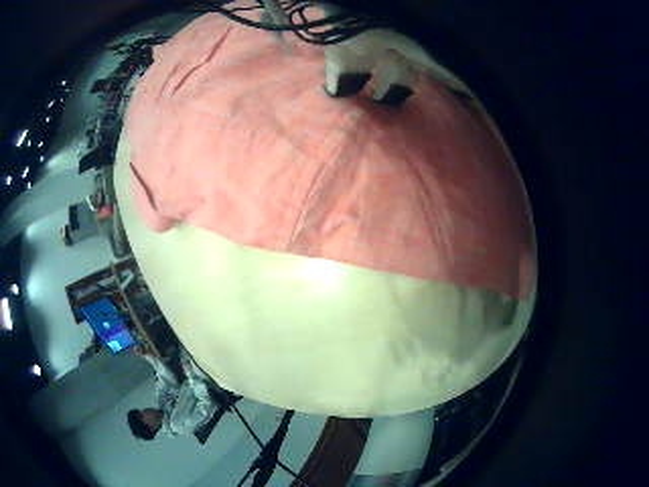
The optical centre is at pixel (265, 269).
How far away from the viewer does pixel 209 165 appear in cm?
8.5

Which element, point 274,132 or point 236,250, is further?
point 236,250

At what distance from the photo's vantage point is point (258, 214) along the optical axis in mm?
77

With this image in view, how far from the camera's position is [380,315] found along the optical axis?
0.07 meters

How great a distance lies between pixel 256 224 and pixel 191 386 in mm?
1334

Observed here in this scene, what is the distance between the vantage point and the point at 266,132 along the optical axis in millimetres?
60

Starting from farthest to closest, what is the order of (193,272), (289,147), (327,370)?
1. (193,272)
2. (327,370)
3. (289,147)

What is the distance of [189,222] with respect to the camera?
102 millimetres

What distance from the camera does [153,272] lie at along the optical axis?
264 millimetres

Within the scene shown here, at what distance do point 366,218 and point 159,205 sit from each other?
0.483 ft

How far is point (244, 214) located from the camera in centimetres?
8.2

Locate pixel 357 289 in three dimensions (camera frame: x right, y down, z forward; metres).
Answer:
(0.052, 0.011, 0.077)

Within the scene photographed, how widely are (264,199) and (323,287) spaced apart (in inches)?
2.36

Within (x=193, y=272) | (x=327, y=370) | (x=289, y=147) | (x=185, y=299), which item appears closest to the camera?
(x=289, y=147)

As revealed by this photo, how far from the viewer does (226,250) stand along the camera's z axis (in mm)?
121

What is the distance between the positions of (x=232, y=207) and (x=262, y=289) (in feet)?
0.20

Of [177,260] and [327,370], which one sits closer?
[327,370]

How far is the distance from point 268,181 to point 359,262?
0.06 m

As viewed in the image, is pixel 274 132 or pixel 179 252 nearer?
pixel 274 132

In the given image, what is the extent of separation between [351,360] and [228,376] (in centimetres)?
24.7

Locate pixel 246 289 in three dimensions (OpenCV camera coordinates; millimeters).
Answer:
(-16, 16, 125)

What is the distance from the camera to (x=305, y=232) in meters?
0.07

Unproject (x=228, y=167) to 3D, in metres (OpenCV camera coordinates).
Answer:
(-0.022, -0.062, 0.080)
